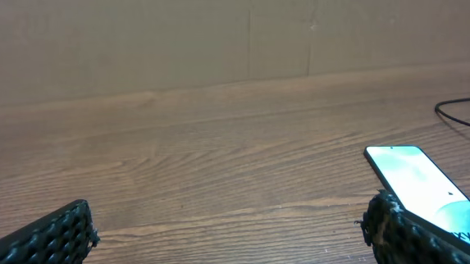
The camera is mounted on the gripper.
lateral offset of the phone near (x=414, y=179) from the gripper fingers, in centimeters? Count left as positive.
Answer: -23.1
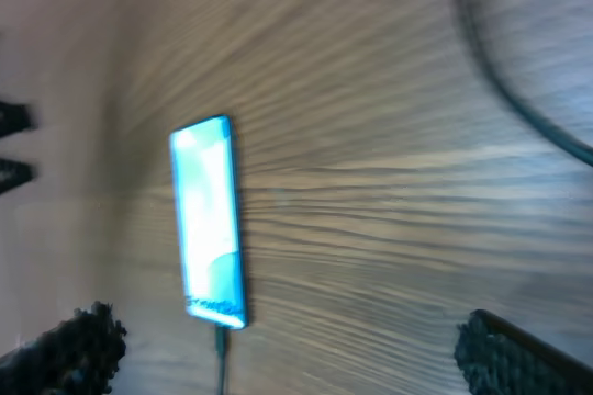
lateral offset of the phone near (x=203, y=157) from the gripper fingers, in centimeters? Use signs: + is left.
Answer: 7.5
